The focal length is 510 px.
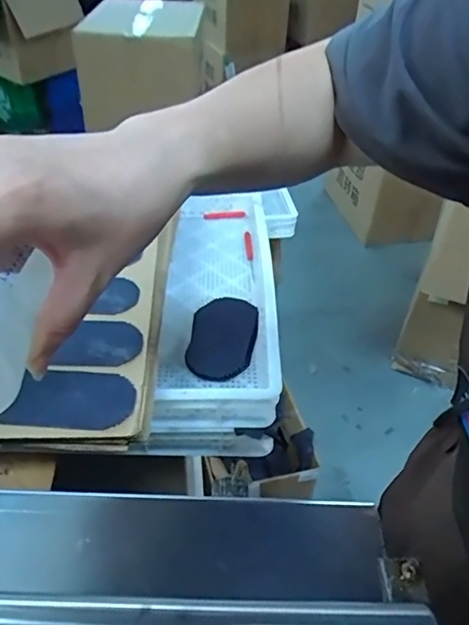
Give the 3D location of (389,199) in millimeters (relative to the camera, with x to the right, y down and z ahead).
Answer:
(584, -427, 1966)

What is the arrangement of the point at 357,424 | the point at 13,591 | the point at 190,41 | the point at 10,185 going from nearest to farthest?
1. the point at 10,185
2. the point at 13,591
3. the point at 357,424
4. the point at 190,41

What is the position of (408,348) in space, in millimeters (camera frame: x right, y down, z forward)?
(525, 109, 1544)

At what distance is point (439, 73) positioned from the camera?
1.001ft

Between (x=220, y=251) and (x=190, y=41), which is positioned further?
(x=190, y=41)

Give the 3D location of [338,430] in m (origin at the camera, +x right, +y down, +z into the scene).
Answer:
(0.301, 0.341, 1.459)

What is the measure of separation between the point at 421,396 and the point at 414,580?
1.36m

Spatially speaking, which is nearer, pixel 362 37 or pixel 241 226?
pixel 362 37

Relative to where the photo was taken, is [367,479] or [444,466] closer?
[444,466]

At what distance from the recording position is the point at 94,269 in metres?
0.24

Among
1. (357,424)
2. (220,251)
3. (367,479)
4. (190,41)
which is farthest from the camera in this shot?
(190,41)

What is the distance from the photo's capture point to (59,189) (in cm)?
21.6

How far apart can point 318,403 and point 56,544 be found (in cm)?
128.2

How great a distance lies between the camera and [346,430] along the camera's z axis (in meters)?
1.46

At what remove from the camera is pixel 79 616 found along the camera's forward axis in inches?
8.40

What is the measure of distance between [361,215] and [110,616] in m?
1.99

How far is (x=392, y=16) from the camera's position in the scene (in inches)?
12.62

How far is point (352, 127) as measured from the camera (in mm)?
357

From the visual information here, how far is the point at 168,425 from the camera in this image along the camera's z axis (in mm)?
531

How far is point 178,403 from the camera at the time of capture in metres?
0.50

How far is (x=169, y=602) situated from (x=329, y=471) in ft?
3.99

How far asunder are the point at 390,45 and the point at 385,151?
0.206ft

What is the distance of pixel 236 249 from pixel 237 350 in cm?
22.7
